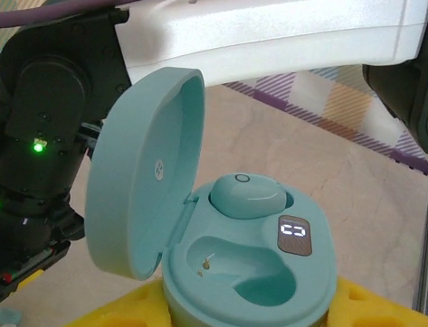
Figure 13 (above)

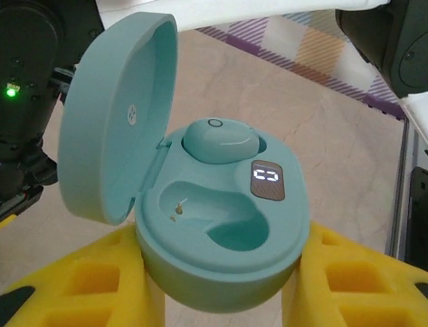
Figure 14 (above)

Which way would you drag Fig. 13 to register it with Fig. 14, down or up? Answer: up
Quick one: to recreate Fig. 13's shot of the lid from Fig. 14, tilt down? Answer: no
